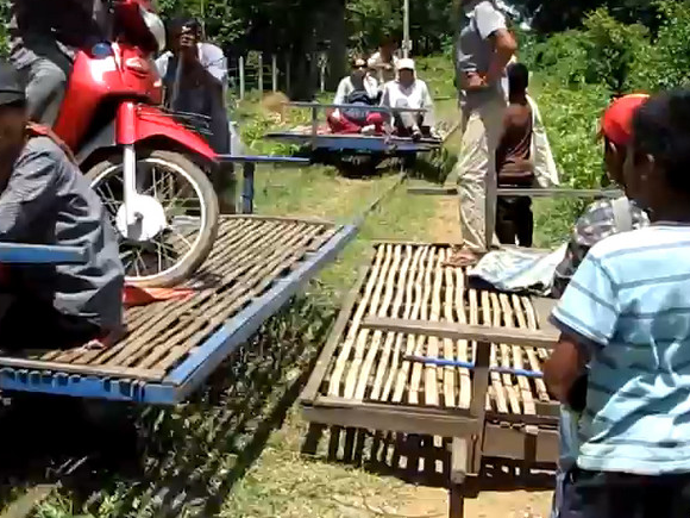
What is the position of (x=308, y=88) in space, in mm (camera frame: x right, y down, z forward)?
(-1055, -4935, 33942)

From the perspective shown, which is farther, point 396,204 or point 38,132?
point 396,204

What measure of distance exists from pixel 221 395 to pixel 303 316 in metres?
1.84

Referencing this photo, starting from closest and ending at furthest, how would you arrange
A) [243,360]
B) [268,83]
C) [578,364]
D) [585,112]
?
1. [578,364]
2. [243,360]
3. [585,112]
4. [268,83]

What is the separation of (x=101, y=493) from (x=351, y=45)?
129 ft

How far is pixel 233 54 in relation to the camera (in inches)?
1296

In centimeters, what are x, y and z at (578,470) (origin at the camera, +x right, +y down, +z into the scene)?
(54, 49, 284)

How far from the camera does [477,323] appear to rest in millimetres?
6263

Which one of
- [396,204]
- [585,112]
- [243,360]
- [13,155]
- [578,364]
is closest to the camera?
[578,364]

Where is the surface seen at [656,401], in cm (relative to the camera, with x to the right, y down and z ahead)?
(68, 31, 267)

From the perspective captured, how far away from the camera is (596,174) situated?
464 inches

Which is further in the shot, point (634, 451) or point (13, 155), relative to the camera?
point (13, 155)

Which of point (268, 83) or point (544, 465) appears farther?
point (268, 83)

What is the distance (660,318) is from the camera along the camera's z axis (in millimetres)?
2606

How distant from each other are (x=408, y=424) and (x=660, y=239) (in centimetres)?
242

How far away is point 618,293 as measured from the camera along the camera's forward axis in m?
2.58

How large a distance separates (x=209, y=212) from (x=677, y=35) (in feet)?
37.2

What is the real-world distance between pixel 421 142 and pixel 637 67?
6.34m

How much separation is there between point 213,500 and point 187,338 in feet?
2.07

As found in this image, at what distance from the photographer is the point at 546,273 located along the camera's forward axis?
21.1 ft

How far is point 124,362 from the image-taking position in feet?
13.6

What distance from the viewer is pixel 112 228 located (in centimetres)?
466

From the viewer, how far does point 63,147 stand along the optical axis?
439 cm
